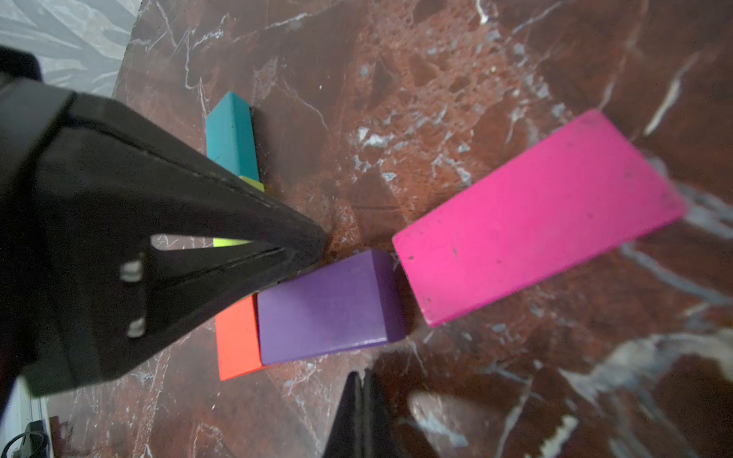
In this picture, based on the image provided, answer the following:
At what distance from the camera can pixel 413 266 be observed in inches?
3.24

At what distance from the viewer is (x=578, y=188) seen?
0.212 ft

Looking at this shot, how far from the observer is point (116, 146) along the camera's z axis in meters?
0.062

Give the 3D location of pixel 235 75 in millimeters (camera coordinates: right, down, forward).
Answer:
(-96, -104, 192)

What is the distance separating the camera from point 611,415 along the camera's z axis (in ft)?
0.215

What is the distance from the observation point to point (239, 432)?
13.0 centimetres

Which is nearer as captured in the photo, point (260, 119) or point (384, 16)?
point (384, 16)

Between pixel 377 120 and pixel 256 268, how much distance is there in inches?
3.02

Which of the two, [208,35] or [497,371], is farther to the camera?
[208,35]

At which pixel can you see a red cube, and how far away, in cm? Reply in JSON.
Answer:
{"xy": [236, 341], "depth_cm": 11.9}

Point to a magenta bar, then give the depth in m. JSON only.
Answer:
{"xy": [536, 213], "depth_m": 0.068}

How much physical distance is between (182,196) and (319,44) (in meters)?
0.122

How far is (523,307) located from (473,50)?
8.5 centimetres

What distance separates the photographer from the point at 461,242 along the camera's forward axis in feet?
0.251

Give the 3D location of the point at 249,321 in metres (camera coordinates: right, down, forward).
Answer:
(-0.052, 0.038, 0.117)

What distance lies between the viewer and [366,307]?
8.8cm

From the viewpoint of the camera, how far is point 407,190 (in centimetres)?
10.4

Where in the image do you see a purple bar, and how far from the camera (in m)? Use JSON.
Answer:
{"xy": [326, 307], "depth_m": 0.096}

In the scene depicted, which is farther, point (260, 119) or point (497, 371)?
point (260, 119)

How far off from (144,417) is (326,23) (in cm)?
26.5

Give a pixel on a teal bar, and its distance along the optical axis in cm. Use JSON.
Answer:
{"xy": [232, 135], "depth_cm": 15.2}
